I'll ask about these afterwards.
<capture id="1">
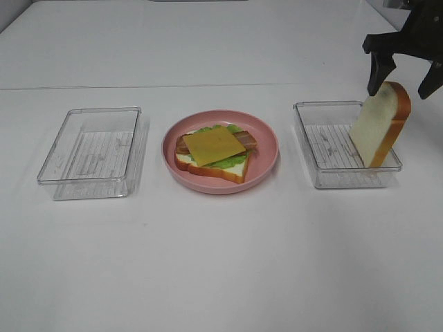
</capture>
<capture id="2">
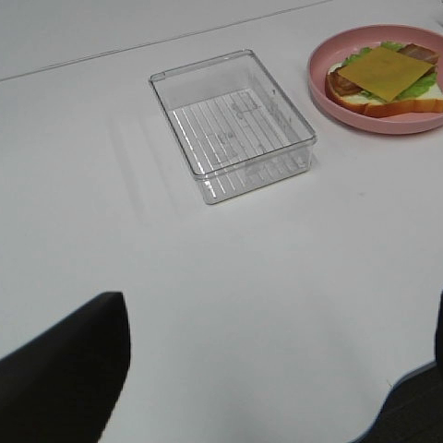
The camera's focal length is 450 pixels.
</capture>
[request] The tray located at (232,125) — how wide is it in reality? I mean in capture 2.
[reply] About 13.8 cm
